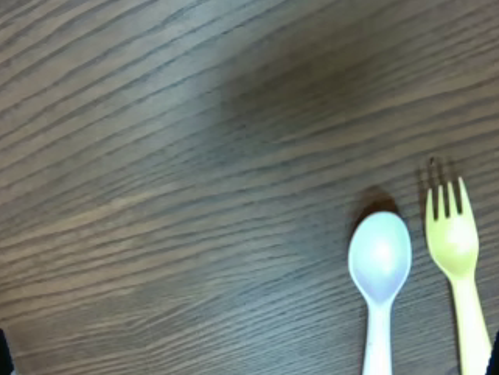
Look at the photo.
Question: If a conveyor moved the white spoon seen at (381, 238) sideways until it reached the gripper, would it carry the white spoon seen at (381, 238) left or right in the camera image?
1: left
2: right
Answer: 1

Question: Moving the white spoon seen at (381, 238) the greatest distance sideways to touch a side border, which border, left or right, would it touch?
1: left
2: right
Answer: 1

